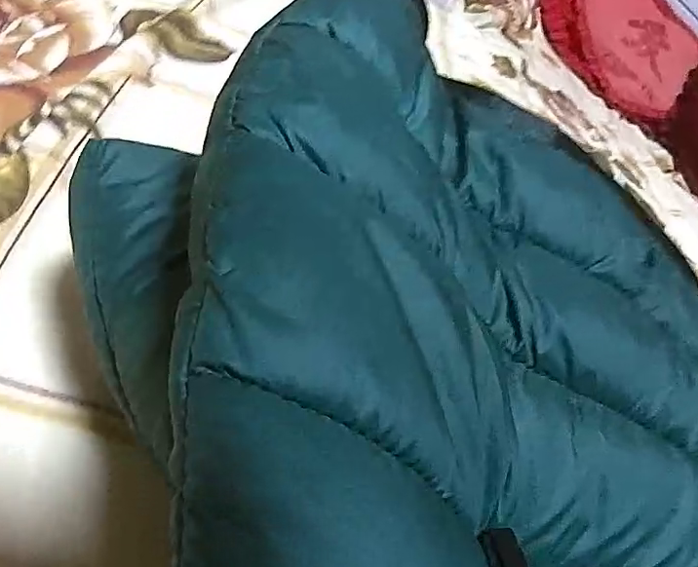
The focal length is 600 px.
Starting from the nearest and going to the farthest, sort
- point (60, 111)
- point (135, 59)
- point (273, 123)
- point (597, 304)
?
point (273, 123) → point (597, 304) → point (60, 111) → point (135, 59)

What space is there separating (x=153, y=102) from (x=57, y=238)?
0.345 feet

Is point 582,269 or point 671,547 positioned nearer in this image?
point 671,547

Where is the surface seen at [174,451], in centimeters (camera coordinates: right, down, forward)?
(-2.7, 2.5, 8.6)

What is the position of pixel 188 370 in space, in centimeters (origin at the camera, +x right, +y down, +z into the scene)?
(-2.5, 1.3, 9.2)

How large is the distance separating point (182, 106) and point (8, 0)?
0.14m

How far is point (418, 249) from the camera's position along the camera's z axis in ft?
0.41

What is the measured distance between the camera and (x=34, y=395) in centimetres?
16.6

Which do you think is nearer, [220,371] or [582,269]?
[220,371]

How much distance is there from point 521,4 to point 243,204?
1.02m

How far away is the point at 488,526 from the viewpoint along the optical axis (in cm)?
11.2

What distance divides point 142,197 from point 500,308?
0.299 feet

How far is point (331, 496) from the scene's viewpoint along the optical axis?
8.5cm

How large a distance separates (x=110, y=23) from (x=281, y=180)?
27.1 centimetres

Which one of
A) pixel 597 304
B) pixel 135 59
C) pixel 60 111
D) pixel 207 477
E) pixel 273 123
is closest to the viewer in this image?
pixel 207 477

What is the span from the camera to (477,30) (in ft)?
2.23

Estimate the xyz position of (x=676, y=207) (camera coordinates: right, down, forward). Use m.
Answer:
(0.432, -0.120, 0.721)

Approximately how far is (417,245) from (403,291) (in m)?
0.01

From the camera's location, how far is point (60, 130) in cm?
23.4

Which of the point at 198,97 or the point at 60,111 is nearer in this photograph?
the point at 60,111

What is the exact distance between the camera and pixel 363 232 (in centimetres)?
12.0

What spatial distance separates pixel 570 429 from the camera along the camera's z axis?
0.420ft

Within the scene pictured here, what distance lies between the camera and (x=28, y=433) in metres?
0.16
